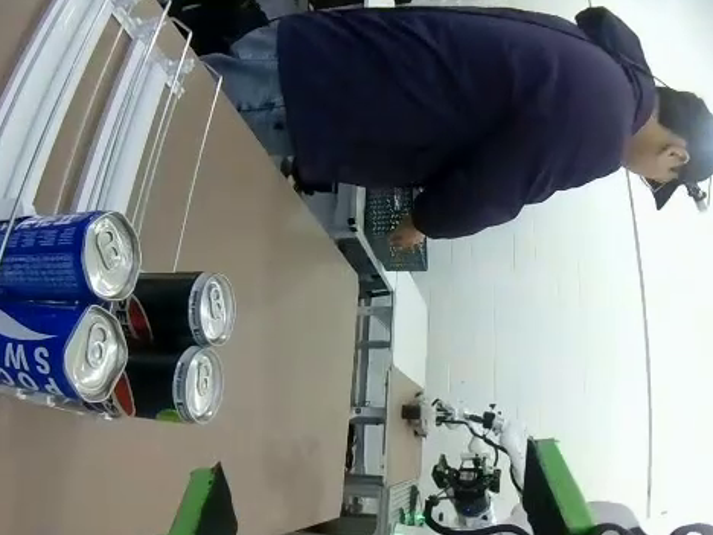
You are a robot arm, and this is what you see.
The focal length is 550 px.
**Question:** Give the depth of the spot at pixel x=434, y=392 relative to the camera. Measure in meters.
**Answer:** 4.609 m

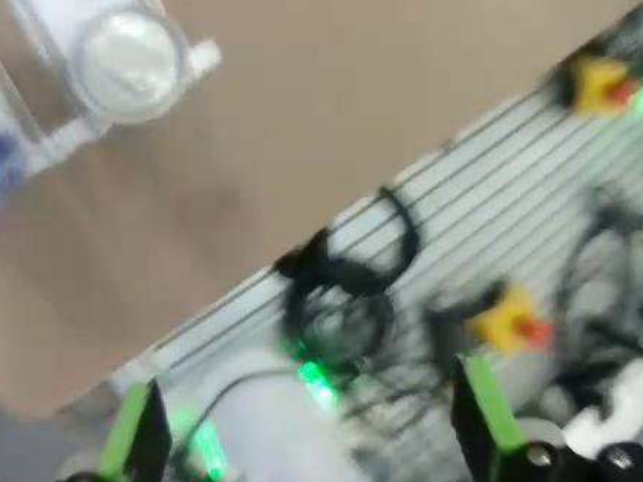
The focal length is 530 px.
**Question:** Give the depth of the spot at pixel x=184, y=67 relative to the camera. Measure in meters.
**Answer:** 0.331 m

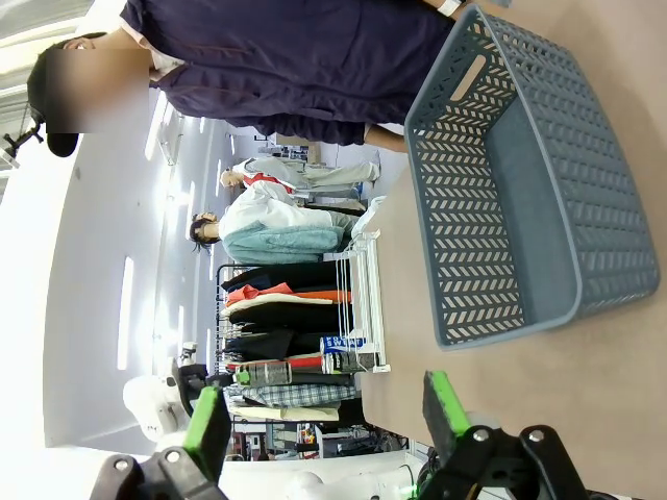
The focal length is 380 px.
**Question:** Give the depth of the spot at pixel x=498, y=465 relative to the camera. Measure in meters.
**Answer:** 0.087 m

